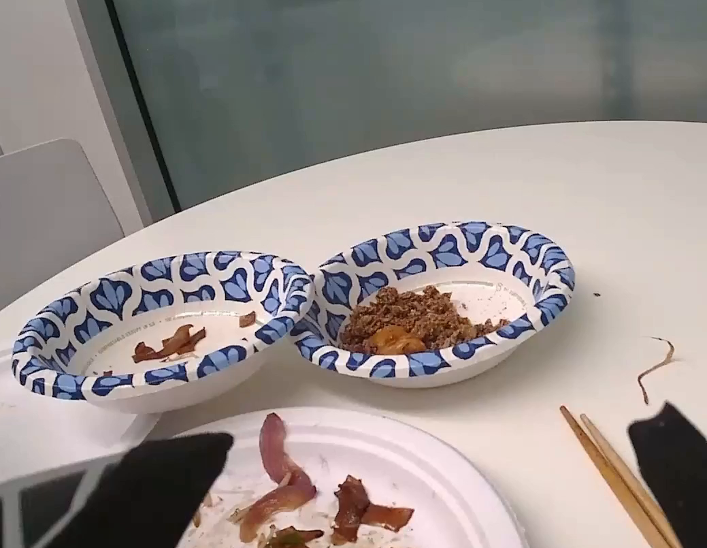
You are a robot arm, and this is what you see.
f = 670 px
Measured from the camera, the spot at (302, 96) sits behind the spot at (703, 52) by 37.7 cm.
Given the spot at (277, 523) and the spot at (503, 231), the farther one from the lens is the spot at (503, 231).
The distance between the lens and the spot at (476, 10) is 87.7 cm.
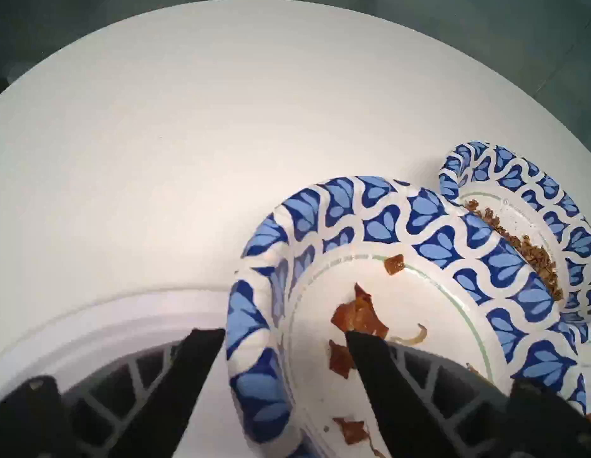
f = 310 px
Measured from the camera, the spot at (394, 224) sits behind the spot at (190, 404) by 9.6 cm.
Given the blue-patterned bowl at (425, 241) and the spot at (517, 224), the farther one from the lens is the spot at (517, 224).
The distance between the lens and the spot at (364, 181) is 16.9 cm.
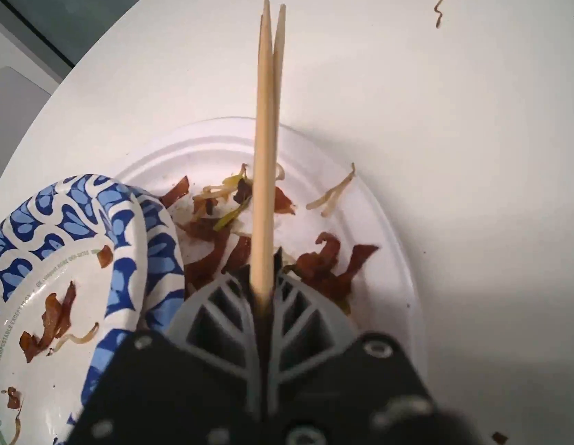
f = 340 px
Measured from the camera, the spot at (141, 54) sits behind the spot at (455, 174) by 23.9 cm.
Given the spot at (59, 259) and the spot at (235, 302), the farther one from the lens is the spot at (59, 259).
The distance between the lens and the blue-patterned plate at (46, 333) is 17.9 cm.
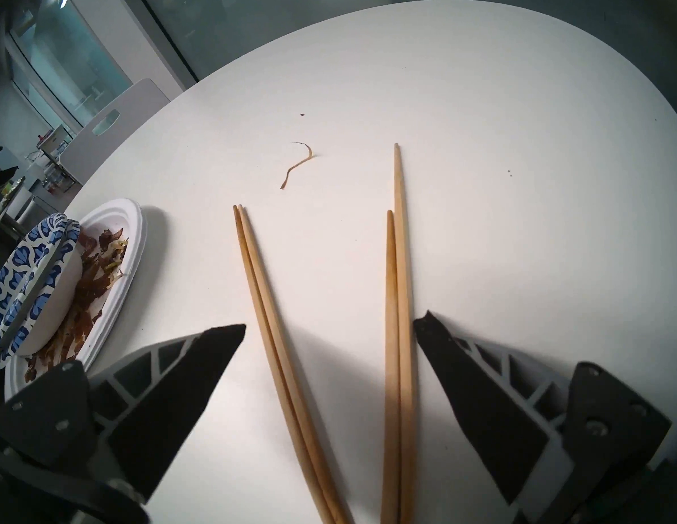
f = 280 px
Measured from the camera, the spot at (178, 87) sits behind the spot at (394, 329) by 88.9 cm.
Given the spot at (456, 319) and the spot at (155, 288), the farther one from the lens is the spot at (155, 288).
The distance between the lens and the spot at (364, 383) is 12.4 cm.
